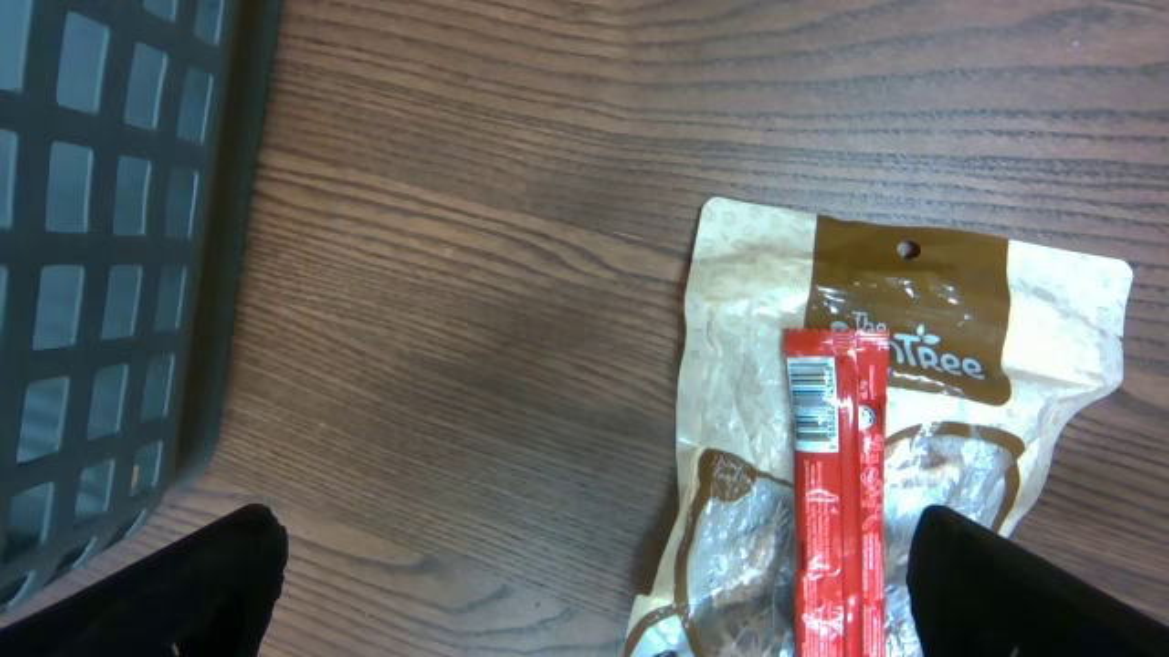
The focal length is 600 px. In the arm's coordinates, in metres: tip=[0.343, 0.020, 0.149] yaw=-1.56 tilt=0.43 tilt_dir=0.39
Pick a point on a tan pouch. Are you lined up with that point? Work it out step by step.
Tan pouch: pixel (1000, 309)
Spot straight below the gripper: (646, 389)
Error right in the picture ≈ 0.127 m
Error up in the picture ≈ 0.036 m
Picture right, in the arm's axes = (cos(yaw), sin(yaw)) = (cos(-1.56), sin(-1.56)) = (0.011, -1.000)
Picture up, in the arm's axes = (-sin(yaw), cos(yaw)) = (1.000, 0.011)
Move = error right · picture right + error up · picture up = 0.127 · (0.011, -1.000) + 0.036 · (1.000, 0.011) = (0.037, -0.127) m
Goal = tip + move = (0.343, 0.020) + (0.037, -0.127) = (0.380, -0.107) m
Distance to move = √(0.037² + (-0.127)²) = 0.132 m
Lined up (within 0.02 m)? 0.132 ≥ 0.02, so no
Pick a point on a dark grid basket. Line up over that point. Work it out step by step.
Dark grid basket: pixel (132, 73)
Spot straight below the gripper: (646, 389)
Error right in the picture ≈ -0.158 m
Error up in the picture ≈ 0.108 m
Picture right, in the arm's axes = (cos(yaw), sin(yaw)) = (cos(-1.56), sin(-1.56)) = (0.011, -1.000)
Picture up, in the arm's axes = (-sin(yaw), cos(yaw)) = (1.000, 0.011)
Move = error right · picture right + error up · picture up = -0.158 · (0.011, -1.000) + 0.108 · (1.000, 0.011) = (0.106, 0.159) m
Goal = tip + move = (0.343, 0.020) + (0.106, 0.159) = (0.449, 0.179) m
Distance to move = √(0.106² + 0.159²) = 0.191 m
Lined up before moving (within 0.02 m)? 0.191 ≥ 0.02, so no
